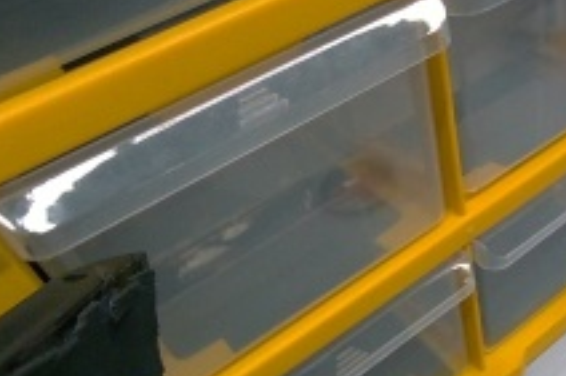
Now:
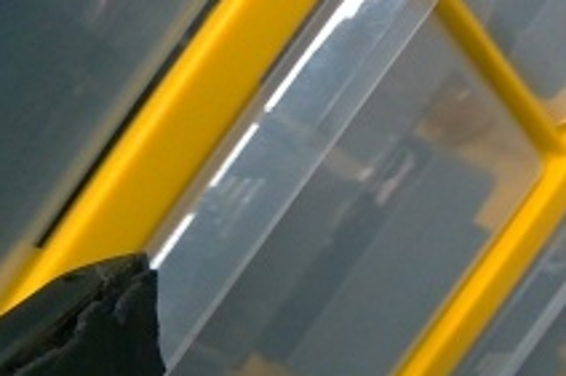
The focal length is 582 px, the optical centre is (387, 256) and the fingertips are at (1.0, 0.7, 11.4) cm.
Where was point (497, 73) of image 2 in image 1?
[445, 132]
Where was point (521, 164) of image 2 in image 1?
[426, 211]
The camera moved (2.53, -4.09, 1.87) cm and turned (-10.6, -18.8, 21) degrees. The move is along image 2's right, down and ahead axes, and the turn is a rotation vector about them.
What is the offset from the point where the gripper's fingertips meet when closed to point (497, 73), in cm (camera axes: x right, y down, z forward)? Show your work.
Match in image 1: (445, 132)
Lens distortion: small
Corrected for the turn = (445, 132) rotated by (10.6, 18.8, -21) degrees = (579, -53)
Shift in y = -53 - 73 = -126 px
Pixels from centre = -53 - 256 = -309 px
Depth = (focal length * move down - pixels from centre * move ahead) / shift = (582 * (-4.09) - (-309) * 1.87) / (-126) = (-2380.38 - (-577.83)) / (-126) = -1802.55 / (-126) = 14.3 cm
Right of the camera = (x - centre x) * depth / focal length = (497 - 387) * 14.3 / 582 = 2.7 cm
Down from the camera = (y - centre y) * depth / focal length = (73 - 256) * 14.3 / 582 = -4.5 cm
From the fingertips = (right, down, depth) - fingertips = (2.7, -4.5, 14.3) - (1.0, 0.7, 11.4) = (1.7, -5.2, 2.9) cm
Between the fingers? no
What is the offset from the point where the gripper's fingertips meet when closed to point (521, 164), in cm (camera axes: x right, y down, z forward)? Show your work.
Match in image 1: (426, 211)
Lens distortion: small
Corrected for the turn = (426, 211) rotated by (10.6, 18.8, -21) degrees = (588, 44)
Shift in y = 44 - 164 = -120 px
Pixels from centre = 44 - 256 = -212 px
Depth = (focal length * move down - pixels from centre * move ahead) / shift = (582 * (-4.09) - (-212) * 1.87) / (-120) = (-2380.38 - (-396.44)) / (-120) = -1983.94 / (-120) = 16.5 cm
Right of the camera = (x - centre x) * depth / focal length = (521 - 387) * 16.5 / 582 = 3.8 cm
Down from the camera = (y - centre y) * depth / focal length = (164 - 256) * 16.5 / 582 = -2.6 cm
From the fingertips = (right, down, depth) - fingertips = (3.8, -2.6, 16.5) - (1.0, 0.7, 11.4) = (2.8, -3.3, 5.1) cm
Between the fingers? no
